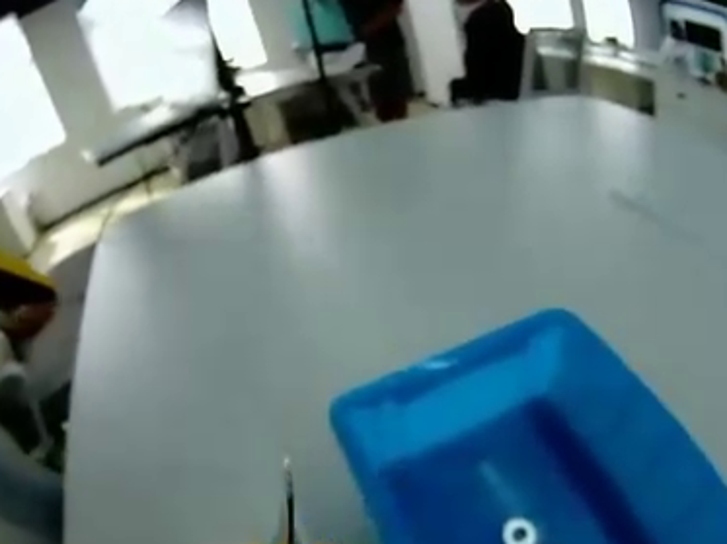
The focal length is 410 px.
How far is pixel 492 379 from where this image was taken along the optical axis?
0.181m

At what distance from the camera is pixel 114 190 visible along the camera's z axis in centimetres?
349.3

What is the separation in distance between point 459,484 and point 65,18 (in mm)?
4383

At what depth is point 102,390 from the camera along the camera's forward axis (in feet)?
0.817

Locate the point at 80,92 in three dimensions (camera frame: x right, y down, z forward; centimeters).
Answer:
(-246.8, -182.6, 296.0)

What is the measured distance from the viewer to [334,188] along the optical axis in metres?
0.502

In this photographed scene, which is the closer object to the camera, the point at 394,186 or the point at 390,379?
the point at 390,379

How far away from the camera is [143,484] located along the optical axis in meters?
0.181

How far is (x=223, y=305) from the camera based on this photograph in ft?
1.050

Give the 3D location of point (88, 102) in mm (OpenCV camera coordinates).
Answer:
(-2417, -1730, 3037)

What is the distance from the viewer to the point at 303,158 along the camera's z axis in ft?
2.078

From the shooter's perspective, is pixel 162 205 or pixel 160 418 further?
pixel 162 205

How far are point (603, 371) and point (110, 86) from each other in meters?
4.187

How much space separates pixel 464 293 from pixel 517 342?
0.376 ft

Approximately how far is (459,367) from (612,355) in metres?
0.070

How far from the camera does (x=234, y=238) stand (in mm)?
424

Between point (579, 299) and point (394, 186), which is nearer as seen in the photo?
point (579, 299)

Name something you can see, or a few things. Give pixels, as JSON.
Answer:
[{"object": "tweezers", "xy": [287, 521]}]
